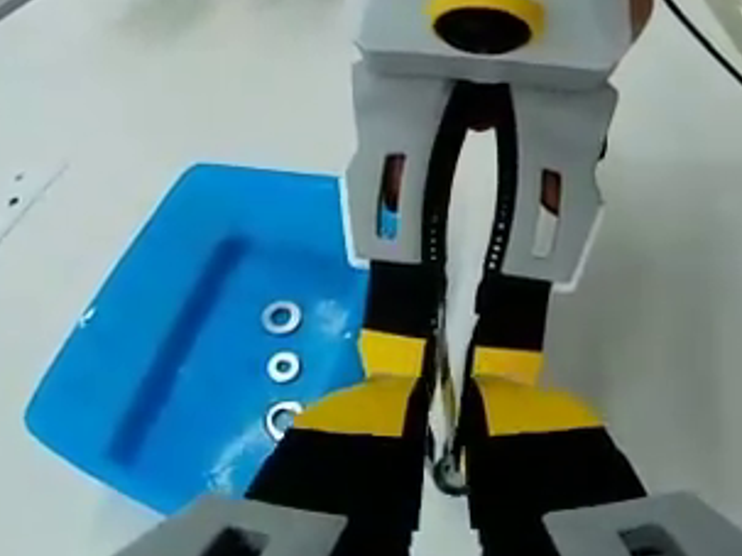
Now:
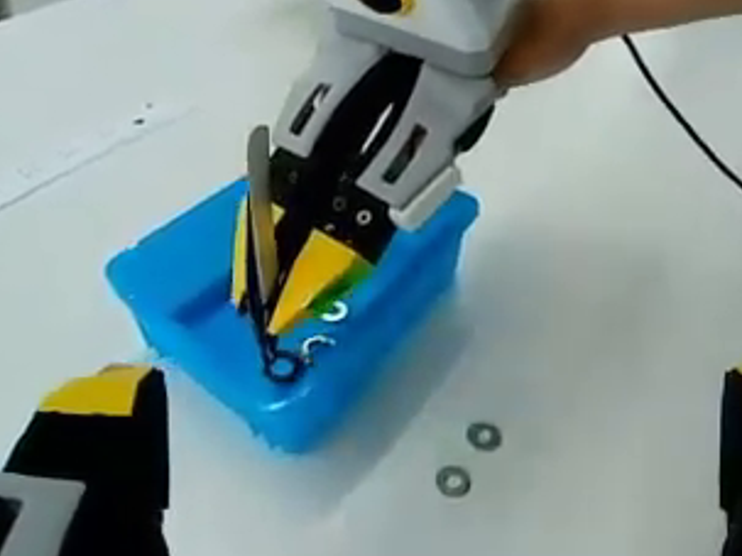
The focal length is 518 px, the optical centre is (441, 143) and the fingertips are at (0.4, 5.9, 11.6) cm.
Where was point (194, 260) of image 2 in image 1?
[108, 376]
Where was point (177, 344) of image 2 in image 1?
[126, 482]
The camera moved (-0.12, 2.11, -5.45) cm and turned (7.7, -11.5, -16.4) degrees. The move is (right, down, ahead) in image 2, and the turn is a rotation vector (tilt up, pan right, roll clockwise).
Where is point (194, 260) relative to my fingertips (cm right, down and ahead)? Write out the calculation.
Match in image 1: (108, 376)
Lens distortion: too large to triangulate
Estimated depth: about 25.0 cm
Right of the camera: about -13.2 cm
Down from the camera: about 6.3 cm
From the fingertips = (right, down, depth) - fingertips = (-13.2, 6.3, 25.0) - (0.4, 5.9, 11.6) = (-13.6, 0.4, 13.4) cm
Between the fingers? no
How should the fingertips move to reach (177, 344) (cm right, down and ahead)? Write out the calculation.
Match in image 1: (126, 482)
Lens distortion: too large to triangulate
Estimated depth: about 17.6 cm
Right of the camera: about -10.5 cm
Down from the camera: about 8.0 cm
From the fingertips = (right, down, depth) - fingertips = (-10.5, 8.0, 17.6) - (0.4, 5.9, 11.6) = (-10.9, 2.1, 6.0) cm
Between the fingers? no
